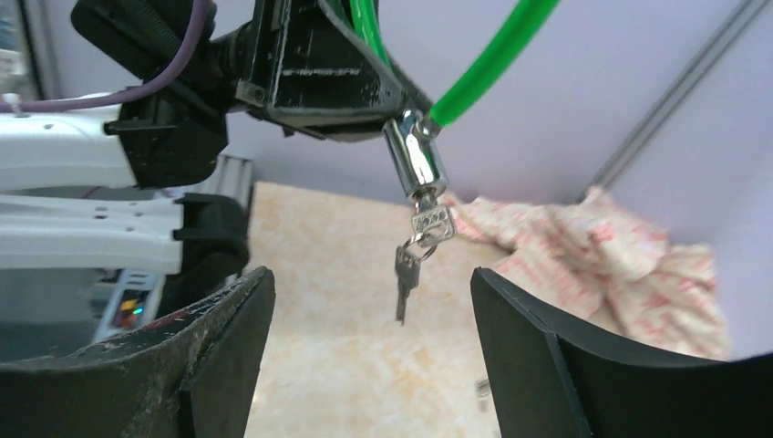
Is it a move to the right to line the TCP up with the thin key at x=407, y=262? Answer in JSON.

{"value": true}

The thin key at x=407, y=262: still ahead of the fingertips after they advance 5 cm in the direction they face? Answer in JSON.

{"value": false}

